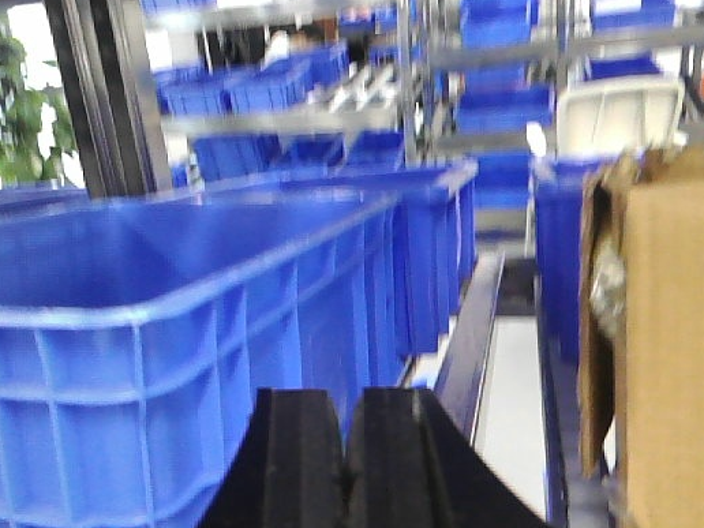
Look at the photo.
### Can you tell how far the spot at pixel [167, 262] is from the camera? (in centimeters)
about 66.5 centimeters

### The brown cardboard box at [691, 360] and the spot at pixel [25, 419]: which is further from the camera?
the brown cardboard box at [691, 360]

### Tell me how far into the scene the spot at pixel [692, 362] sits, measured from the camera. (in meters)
about 0.290 meters

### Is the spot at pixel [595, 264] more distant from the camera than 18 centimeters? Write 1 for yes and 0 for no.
1

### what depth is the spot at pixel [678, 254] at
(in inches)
about 11.1 inches

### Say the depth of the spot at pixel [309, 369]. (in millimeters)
about 389 millimeters

